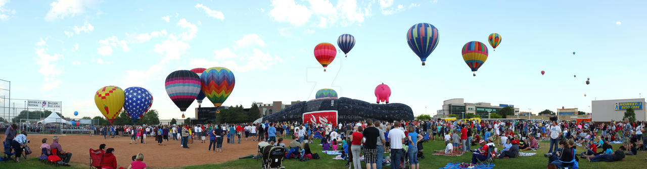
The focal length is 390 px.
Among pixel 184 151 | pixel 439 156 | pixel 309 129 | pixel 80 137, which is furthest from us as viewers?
pixel 80 137

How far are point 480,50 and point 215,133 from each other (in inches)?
1011

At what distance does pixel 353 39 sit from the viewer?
44.2 m

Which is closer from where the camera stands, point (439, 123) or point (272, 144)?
point (272, 144)

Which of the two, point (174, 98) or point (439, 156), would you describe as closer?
point (439, 156)

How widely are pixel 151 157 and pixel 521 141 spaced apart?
1633 cm

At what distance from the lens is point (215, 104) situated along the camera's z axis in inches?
1558

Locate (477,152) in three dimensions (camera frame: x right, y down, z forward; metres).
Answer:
(5.22, 2.32, 13.08)

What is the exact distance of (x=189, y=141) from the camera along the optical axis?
1018 inches

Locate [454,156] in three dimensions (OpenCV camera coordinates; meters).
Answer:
(5.24, 2.90, 15.46)

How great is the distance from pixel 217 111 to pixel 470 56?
30.7 metres

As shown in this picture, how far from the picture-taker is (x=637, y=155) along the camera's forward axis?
14336 mm

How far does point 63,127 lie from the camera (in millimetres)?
46594

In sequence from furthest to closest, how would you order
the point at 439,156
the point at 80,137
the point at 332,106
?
the point at 332,106 > the point at 80,137 > the point at 439,156

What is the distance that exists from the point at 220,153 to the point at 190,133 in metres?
7.72

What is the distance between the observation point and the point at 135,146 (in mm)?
22531

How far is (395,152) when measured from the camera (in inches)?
409

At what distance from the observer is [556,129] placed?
48.3 feet

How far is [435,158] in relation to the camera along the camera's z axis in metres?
14.9

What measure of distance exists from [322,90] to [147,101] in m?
31.6

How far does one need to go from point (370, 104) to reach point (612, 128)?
25.2m

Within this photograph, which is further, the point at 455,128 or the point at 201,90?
the point at 201,90

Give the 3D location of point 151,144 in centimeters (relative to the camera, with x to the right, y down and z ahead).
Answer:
(-1125, 390, 2520)
